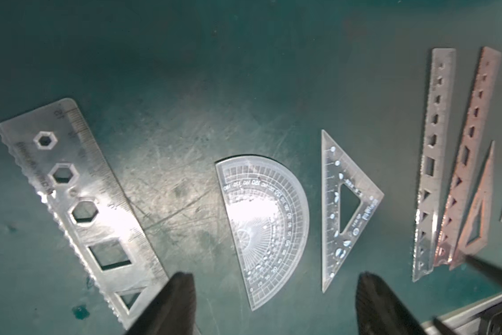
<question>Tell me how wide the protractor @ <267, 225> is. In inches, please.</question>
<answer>2.2</answer>
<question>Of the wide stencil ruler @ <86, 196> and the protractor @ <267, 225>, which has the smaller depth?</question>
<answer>wide stencil ruler</answer>
